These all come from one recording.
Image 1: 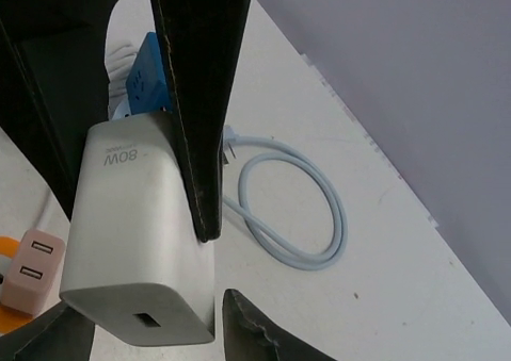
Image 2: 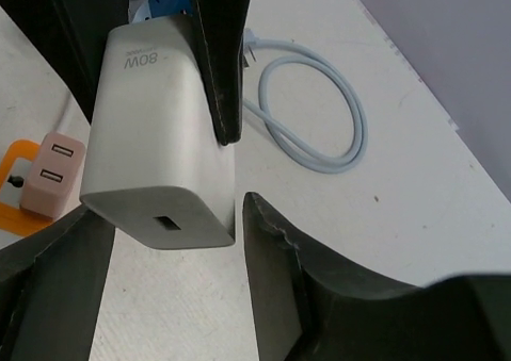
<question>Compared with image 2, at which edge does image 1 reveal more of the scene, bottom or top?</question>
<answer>Top.</answer>
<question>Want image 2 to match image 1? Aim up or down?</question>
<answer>Up.</answer>
